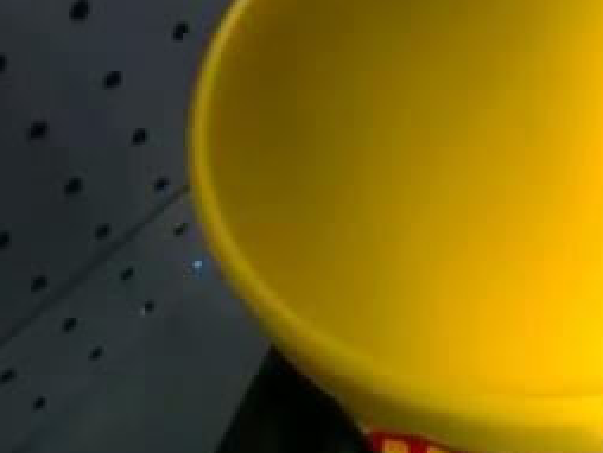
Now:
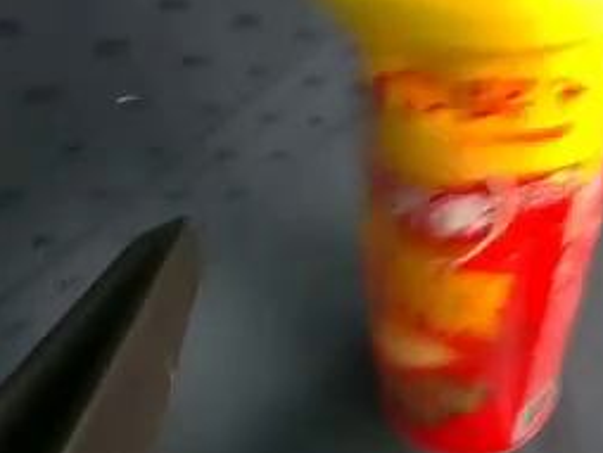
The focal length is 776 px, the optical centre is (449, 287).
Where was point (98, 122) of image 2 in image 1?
[100, 151]
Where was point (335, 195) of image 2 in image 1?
hidden
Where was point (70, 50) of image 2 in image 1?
[71, 78]
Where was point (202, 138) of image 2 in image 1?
hidden
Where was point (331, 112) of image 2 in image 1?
hidden
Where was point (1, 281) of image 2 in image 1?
out of view
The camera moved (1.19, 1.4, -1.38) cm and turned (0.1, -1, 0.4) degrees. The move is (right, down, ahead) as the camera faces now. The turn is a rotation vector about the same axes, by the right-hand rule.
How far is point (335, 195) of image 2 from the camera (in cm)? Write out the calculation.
Same point in image 1: hidden, so can't triangulate
Depth ≈ 34.0 cm
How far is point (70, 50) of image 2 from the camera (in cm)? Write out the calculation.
Same point in image 1: (71, 78)
Lens distortion: small
With the camera's turn undone = (71, 78) rotated by (-0.1, 1, -0.4) degrees = (86, 84)
Disparity in y = 84 - 50 = 34 px
Pixels from centre = 84 - 287 = -203 px
Depth = (focal length × move down - pixels from centre × move ahead) / disparity = (776 × 1.4 - (-203) × (-1.38)) / 34 = (1086.4 - 280.14) / 34 = 806.26 / 34 = 23.7 cm
